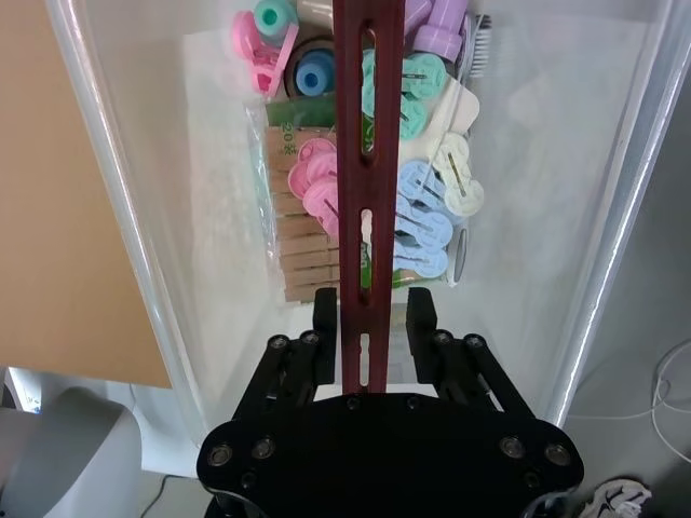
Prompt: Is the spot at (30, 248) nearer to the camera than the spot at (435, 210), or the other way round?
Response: Looks like the spot at (435, 210).

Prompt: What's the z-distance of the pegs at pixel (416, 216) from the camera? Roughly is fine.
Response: 11 inches or so.

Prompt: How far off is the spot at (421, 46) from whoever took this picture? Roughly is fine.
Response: Maybe 10 inches.

